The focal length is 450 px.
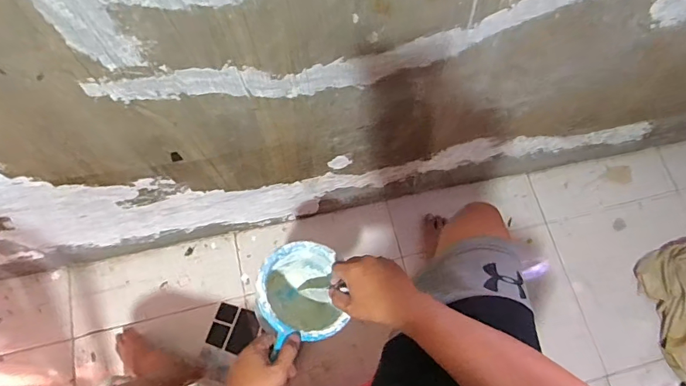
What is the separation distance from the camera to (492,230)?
0.654 metres

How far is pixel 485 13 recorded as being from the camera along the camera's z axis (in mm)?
616

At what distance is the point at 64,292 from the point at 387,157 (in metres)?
0.833

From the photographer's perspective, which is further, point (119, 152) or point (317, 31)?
point (119, 152)

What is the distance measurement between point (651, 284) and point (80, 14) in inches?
47.40

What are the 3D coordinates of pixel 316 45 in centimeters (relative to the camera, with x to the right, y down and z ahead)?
(-3.3, -19.3, 61.5)

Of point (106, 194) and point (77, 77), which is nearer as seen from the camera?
point (77, 77)

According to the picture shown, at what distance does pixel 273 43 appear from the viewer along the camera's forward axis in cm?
59.7

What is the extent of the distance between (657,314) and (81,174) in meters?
1.253

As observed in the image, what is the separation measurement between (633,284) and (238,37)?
3.503ft

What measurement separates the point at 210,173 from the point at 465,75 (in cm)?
50.1

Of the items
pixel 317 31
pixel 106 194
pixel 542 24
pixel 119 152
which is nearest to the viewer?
pixel 317 31

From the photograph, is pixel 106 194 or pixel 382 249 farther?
pixel 382 249

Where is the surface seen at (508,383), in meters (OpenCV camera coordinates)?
(0.173, 0.198, 0.446)

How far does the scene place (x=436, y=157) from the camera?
1.016 meters

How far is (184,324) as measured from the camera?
108.9cm

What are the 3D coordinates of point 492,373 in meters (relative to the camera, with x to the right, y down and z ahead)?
(0.159, 0.192, 0.457)

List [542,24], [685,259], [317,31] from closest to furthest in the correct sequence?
1. [317,31]
2. [542,24]
3. [685,259]

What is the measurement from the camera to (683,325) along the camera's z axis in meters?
0.980

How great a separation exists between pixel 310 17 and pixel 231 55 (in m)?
0.118

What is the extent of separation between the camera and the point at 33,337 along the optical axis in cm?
109.6

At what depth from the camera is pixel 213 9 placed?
0.540 metres

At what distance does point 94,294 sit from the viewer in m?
1.129
